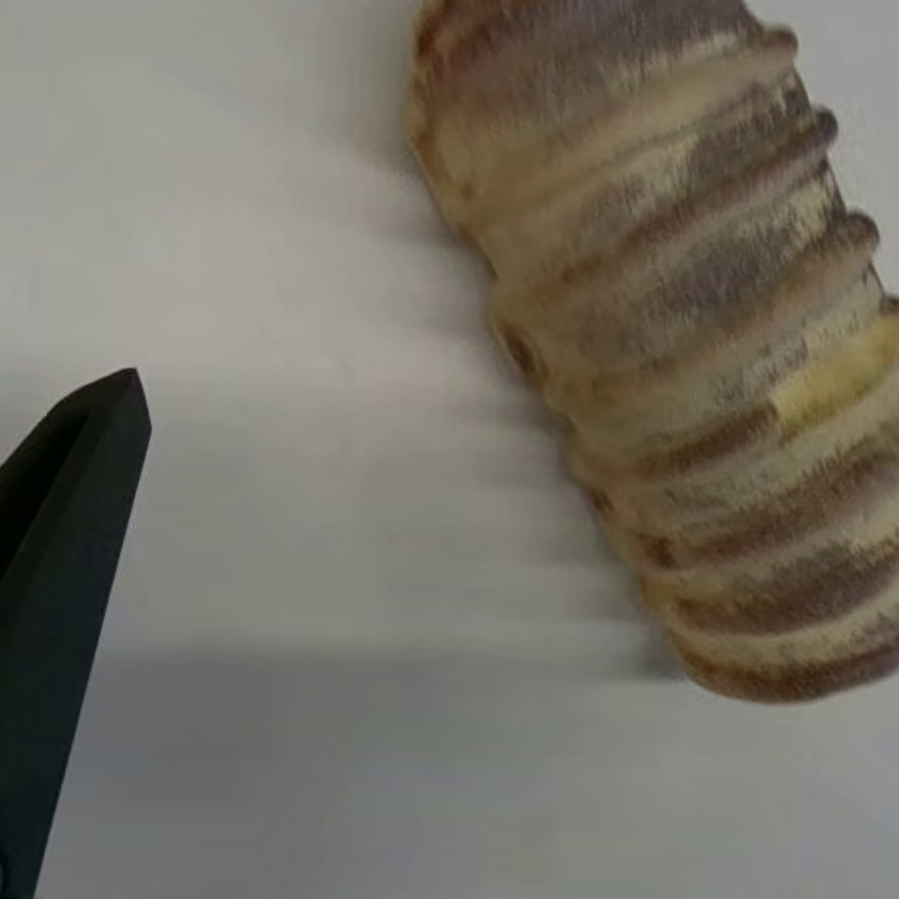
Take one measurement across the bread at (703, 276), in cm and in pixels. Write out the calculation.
Physical span ≈ 6.5 cm
Edge pixels: (511, 360), (853, 211)
Span in the image = √((853 - 511)² + (360 - 211)²) = 373 px
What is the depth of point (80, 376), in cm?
17.1
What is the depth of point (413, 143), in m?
0.173
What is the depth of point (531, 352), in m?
0.180
